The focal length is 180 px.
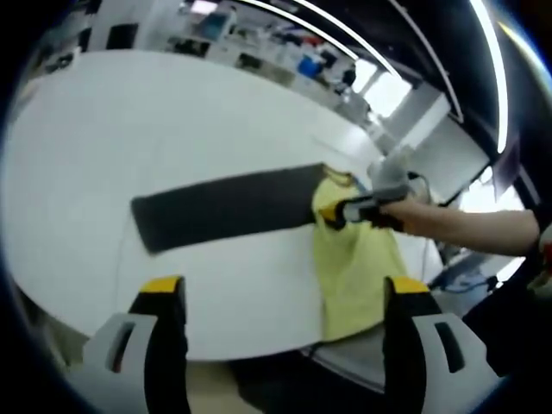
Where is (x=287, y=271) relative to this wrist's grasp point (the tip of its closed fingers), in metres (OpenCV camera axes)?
(0.009, 0.056, 0.142)

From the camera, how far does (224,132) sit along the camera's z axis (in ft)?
1.296

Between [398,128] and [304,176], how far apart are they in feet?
14.998

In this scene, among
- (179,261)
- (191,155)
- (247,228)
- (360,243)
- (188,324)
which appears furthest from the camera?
(360,243)

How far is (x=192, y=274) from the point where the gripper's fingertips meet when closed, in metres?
0.136

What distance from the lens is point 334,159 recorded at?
603mm

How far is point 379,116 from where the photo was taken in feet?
13.557

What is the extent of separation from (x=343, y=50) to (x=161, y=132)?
20.455 feet

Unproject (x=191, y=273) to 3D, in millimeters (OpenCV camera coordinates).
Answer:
(-114, 89, 193)

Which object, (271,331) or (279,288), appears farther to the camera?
(279,288)

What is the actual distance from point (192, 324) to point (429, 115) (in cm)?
496.6

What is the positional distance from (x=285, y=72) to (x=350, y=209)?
9.554ft

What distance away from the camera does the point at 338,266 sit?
0.311 m

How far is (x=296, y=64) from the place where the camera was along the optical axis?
1963 millimetres

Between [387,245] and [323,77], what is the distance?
100.76 inches

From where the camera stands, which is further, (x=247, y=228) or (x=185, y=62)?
(x=185, y=62)

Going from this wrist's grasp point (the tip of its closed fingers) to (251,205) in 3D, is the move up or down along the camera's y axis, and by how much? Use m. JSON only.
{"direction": "up", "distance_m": 0.044}

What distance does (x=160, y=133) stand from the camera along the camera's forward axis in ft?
0.964

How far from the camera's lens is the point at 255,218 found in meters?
0.296

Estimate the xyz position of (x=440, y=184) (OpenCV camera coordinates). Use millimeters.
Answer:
(3780, -421, 3205)

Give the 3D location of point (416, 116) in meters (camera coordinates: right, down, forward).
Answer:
(3.153, -2.035, 3.159)

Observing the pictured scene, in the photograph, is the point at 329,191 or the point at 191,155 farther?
the point at 329,191

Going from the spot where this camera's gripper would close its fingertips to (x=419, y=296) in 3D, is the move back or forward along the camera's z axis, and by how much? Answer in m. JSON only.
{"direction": "back", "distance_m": 0.055}

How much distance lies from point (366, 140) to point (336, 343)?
4.109 ft

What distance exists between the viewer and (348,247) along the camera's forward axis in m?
0.356

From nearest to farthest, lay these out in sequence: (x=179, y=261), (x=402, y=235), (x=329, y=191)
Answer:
(x=179, y=261) < (x=329, y=191) < (x=402, y=235)

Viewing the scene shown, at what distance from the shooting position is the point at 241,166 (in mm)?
354
